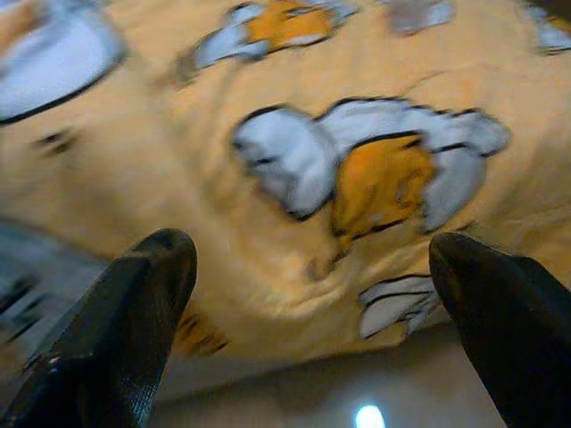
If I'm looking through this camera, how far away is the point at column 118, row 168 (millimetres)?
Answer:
~260 mm
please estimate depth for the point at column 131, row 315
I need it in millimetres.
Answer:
~64 mm
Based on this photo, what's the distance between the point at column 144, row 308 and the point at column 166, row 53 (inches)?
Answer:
~13.5 in
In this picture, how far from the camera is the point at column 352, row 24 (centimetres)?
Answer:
~45.7 cm
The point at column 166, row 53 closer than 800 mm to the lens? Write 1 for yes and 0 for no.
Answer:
1
